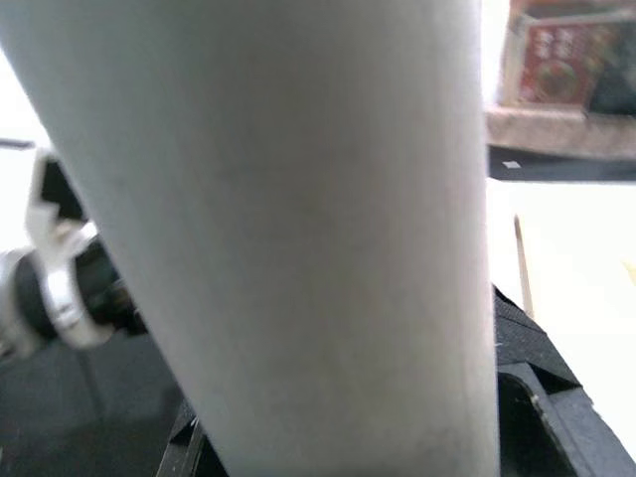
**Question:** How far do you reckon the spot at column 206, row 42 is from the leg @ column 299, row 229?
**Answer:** 19 mm.

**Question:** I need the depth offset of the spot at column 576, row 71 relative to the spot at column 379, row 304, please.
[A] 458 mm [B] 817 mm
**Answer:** B

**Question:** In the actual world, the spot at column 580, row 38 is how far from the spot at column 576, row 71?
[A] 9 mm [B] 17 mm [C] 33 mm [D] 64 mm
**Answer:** D

